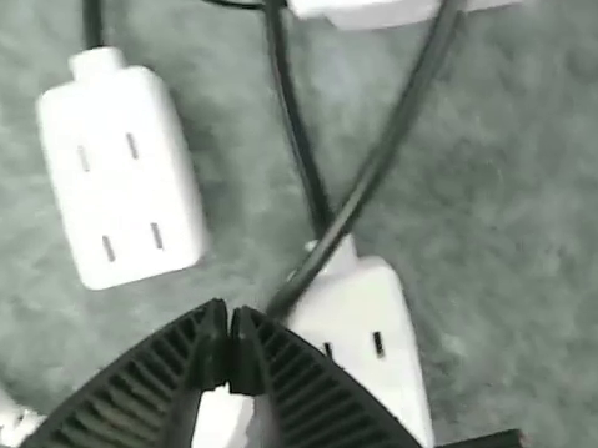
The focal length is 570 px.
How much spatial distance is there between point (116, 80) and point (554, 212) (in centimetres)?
11.4

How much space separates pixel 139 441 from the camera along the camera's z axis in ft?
0.279

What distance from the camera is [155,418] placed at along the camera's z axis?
0.089 meters

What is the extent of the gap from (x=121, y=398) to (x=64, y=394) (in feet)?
0.276

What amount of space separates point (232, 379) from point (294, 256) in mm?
44

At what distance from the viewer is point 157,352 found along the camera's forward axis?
0.353 ft

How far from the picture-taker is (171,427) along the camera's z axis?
0.296 ft

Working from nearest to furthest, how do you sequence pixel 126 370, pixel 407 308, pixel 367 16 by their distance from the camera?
1. pixel 126 370
2. pixel 367 16
3. pixel 407 308

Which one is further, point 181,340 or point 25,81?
point 25,81

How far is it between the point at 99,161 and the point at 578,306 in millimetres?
127

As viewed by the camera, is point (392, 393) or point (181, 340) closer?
point (181, 340)

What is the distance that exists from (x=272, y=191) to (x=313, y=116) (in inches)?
0.88

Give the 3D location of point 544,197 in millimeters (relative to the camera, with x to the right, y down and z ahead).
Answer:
(63, -7, 151)

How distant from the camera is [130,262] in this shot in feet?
0.439

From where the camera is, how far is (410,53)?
14.6 centimetres

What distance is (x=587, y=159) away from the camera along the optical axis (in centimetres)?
14.9

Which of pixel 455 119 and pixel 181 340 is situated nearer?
pixel 181 340

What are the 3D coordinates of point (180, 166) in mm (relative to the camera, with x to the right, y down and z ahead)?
(-29, -14, 135)

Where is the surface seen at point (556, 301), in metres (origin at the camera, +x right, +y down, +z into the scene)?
(0.067, 0.020, 0.155)

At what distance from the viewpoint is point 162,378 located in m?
0.101

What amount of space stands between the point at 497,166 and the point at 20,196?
12.9cm

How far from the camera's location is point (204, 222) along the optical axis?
0.144m

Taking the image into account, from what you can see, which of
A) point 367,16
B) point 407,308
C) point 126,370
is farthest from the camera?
point 407,308
